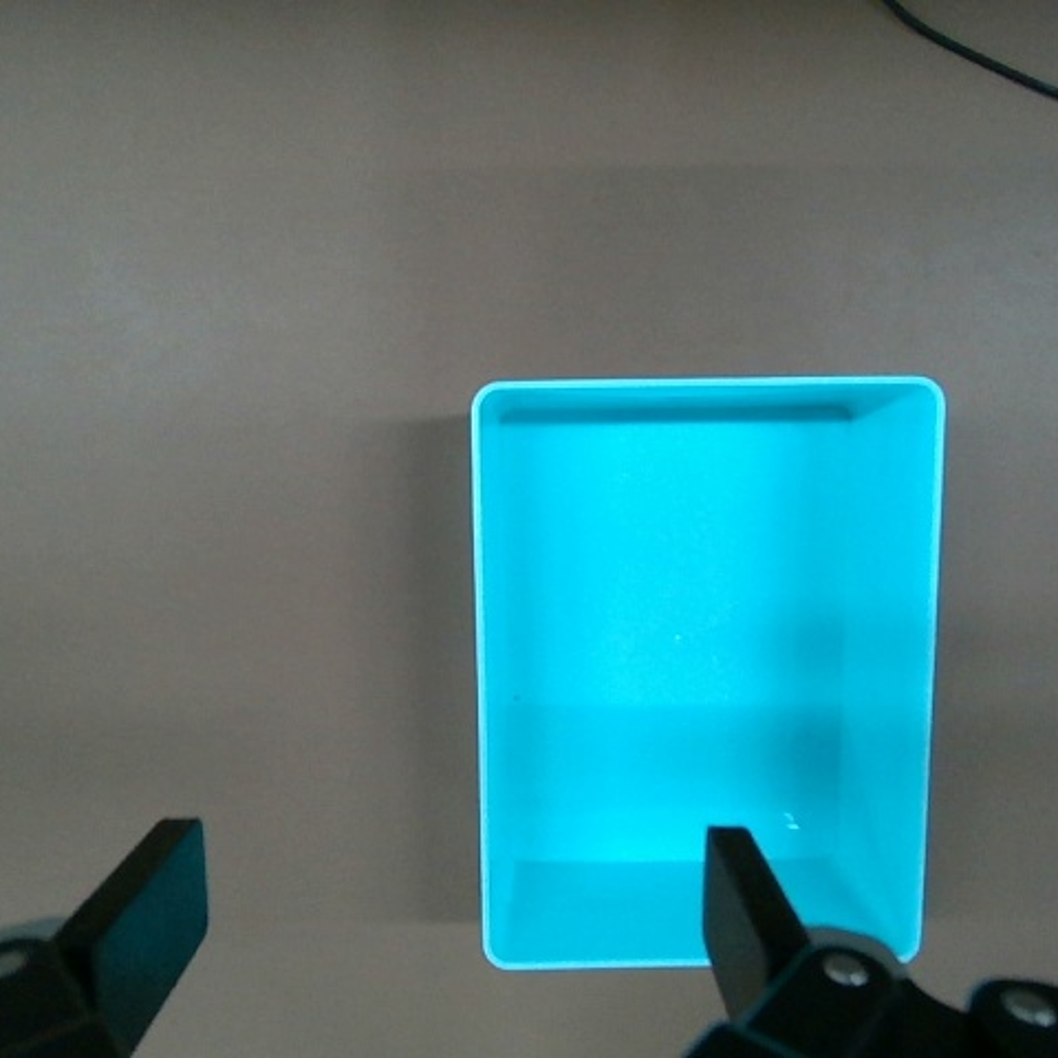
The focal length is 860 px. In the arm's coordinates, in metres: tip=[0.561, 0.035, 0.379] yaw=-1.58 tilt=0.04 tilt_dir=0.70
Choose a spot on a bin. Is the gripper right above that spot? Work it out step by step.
Bin: pixel (922, 662)
Spot straight below the gripper: (511, 575)
Error right in the picture ≈ 0.220 m
Error up in the picture ≈ -0.036 m
Picture right, in the arm's axes = (cos(yaw), sin(yaw)) = (cos(-1.58), sin(-1.58)) = (-0.009, -1.000)
Picture up, in the arm's axes = (-sin(yaw), cos(yaw)) = (1.000, -0.009)
Move = error right × picture right + error up × picture up = 0.220 × (-0.009, -1.000) + (-0.036) × (1.000, -0.009) = (-0.038, -0.220) m
Goal = tip + move = (0.561, 0.035) + (-0.038, -0.220) = (0.523, -0.185) m
Distance to move = √((-0.038)² + (-0.220)²) = 0.223 m
Lined up (within 0.02 m)? 0.223 ≥ 0.02, so no
